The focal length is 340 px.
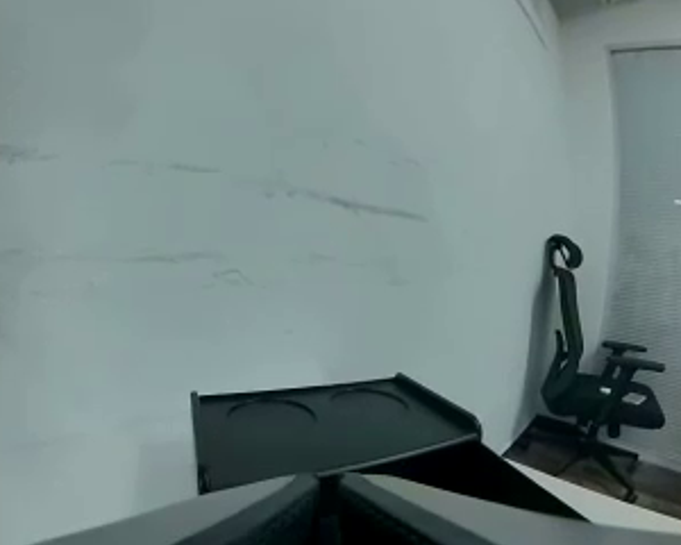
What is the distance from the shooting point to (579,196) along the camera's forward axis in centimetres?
186.1

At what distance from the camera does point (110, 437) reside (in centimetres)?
31.6

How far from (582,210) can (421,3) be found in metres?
1.735

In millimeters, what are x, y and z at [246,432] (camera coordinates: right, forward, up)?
(-74, 246, -126)

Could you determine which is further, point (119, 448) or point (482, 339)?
point (482, 339)

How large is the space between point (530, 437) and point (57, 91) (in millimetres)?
2323

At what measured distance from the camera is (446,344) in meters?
0.861

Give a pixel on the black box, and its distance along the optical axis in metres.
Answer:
(330, 425), 0.269 metres

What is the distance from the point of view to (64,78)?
269mm

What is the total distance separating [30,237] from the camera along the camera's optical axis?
261mm

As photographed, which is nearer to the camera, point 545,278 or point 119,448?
point 119,448

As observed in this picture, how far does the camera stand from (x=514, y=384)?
55.61 inches

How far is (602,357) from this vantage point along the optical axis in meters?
1.729

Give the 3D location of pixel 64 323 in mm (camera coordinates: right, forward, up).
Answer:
(-279, 287, -45)

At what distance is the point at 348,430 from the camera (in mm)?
264

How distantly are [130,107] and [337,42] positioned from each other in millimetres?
360

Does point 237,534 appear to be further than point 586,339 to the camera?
No

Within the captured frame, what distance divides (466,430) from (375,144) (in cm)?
49.8
